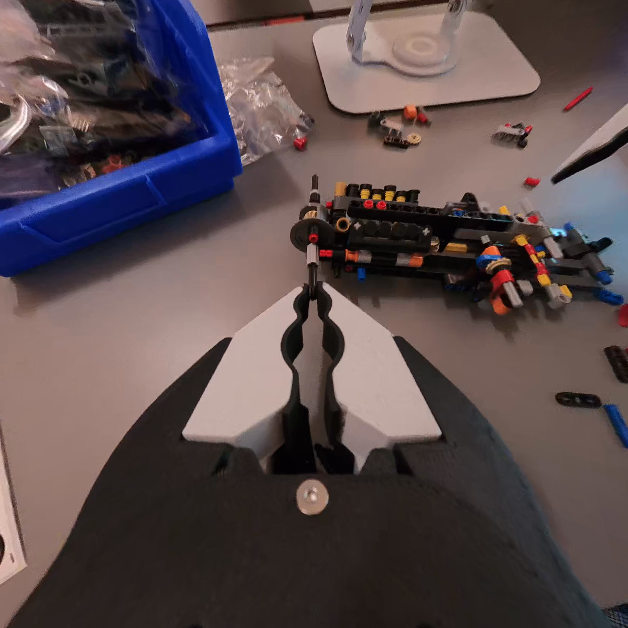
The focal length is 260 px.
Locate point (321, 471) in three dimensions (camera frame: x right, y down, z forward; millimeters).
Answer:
(4, 91, 152)

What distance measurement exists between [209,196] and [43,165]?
0.103 m

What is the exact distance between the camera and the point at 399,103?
269mm

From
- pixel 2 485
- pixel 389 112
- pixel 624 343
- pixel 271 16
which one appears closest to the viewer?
pixel 2 485

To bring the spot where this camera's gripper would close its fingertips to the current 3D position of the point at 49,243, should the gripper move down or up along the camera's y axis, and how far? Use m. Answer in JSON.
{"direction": "up", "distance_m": 0.031}

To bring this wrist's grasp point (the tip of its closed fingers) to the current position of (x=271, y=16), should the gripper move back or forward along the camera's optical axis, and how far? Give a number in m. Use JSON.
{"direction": "forward", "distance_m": 0.194}

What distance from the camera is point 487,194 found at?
0.747 feet

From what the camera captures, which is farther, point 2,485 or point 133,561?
point 2,485

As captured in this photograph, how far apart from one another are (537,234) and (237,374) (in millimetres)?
204

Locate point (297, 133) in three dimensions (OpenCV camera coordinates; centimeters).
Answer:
(-1.6, -17.4, 25.4)

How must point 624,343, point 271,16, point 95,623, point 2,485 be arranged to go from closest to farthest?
point 95,623, point 2,485, point 624,343, point 271,16

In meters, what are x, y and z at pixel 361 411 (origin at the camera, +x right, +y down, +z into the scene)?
(0.013, 0.025, 0.069)

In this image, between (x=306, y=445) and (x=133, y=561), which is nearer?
(x=133, y=561)

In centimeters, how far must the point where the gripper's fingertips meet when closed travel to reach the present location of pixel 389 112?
23.8

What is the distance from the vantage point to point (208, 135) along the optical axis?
20.7cm

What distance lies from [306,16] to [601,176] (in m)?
0.398

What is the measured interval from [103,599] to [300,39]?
1.549 feet

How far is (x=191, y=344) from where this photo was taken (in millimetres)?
181

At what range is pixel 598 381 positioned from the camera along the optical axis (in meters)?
0.168

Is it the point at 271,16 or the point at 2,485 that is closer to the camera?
the point at 2,485

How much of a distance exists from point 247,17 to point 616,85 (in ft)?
1.439

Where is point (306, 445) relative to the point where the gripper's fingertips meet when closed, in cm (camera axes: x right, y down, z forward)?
(-0.4, 9.4, 0.5)

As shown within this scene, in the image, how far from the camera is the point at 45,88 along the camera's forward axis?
159 mm

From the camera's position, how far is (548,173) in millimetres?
236

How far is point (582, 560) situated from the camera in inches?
5.31

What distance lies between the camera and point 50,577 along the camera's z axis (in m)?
0.043

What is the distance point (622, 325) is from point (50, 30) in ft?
1.302
